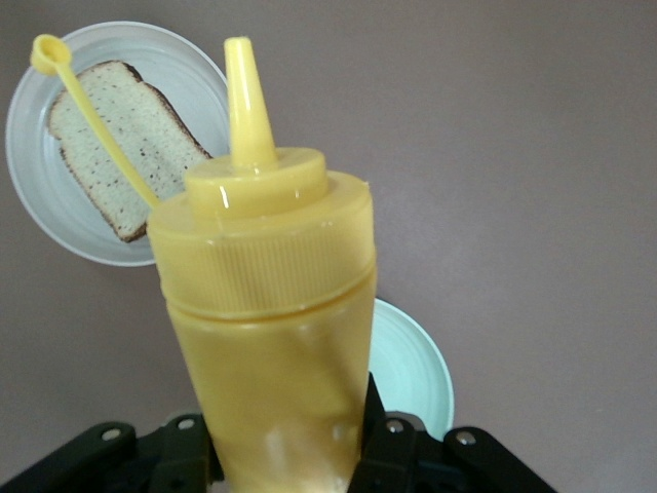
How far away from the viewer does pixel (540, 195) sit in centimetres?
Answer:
35.0 cm
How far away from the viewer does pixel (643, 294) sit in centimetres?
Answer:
35.5 cm
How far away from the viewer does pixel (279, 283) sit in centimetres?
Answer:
8.6 cm
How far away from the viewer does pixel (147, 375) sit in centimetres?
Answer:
36.2 cm
